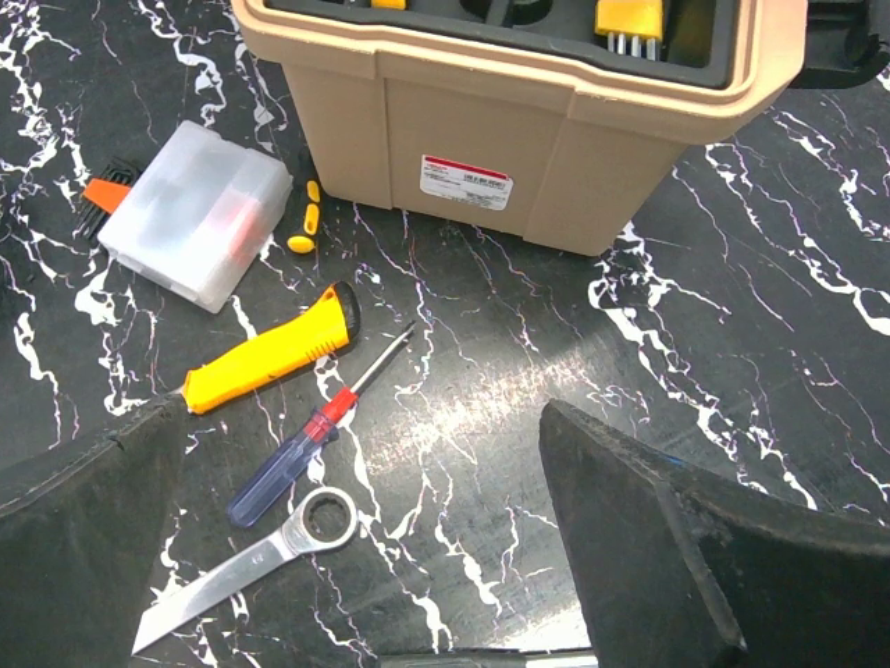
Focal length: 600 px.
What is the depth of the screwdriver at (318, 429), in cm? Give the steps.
True size: about 16.4 cm
Edges: (232, 523), (413, 328)
Size in the image = sqrt((413 - 232)^2 + (523 - 328)^2) = 266 px
Depth = focal length * true size / size in the image = 600 * 16.4 / 266 = 37.0 cm
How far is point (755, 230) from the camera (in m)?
0.407
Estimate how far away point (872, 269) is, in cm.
39.2
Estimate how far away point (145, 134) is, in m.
0.463
